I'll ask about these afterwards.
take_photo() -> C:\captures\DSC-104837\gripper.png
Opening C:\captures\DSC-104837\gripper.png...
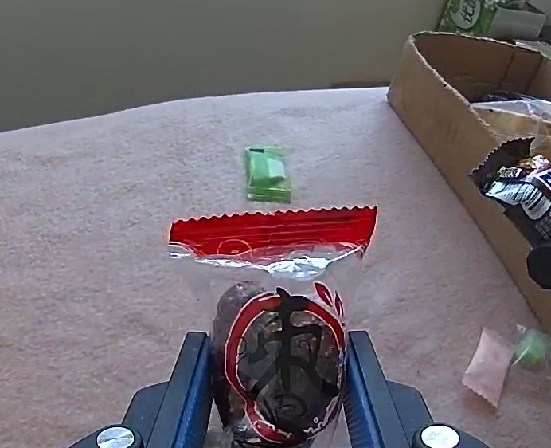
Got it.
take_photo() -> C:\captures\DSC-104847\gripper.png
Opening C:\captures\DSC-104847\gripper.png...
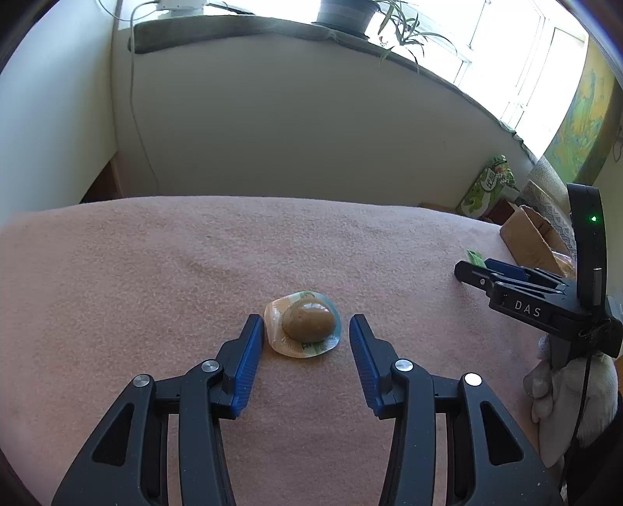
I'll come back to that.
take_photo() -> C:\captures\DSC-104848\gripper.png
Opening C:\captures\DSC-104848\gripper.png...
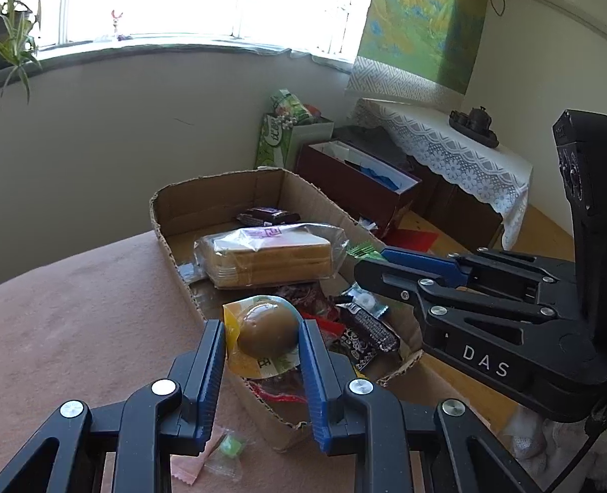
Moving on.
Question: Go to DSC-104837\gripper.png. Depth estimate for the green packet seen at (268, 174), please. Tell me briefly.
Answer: Looks like 283 millimetres.

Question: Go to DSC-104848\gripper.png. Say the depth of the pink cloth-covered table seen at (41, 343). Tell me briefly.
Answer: Looks like 180 millimetres.

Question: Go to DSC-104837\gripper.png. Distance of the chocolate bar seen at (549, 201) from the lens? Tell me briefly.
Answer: About 154 millimetres.

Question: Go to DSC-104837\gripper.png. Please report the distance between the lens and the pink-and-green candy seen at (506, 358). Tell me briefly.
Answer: Estimated at 224 millimetres.

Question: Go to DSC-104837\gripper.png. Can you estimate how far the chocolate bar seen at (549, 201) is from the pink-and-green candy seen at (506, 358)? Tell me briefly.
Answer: Best guess: 106 millimetres.

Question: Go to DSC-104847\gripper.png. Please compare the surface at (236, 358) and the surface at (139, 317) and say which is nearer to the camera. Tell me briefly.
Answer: Closer: the surface at (236, 358)

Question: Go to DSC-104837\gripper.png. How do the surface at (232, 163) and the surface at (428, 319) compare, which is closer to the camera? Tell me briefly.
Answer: The surface at (428, 319) is closer to the camera.

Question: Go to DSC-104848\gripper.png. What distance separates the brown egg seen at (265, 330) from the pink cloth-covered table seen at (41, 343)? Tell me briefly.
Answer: Best guess: 218 millimetres.

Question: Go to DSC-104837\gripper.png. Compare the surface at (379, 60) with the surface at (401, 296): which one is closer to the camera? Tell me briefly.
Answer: The surface at (401, 296) is nearer the lens.

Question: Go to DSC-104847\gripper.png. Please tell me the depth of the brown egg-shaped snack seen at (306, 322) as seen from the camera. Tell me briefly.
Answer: 121 millimetres.

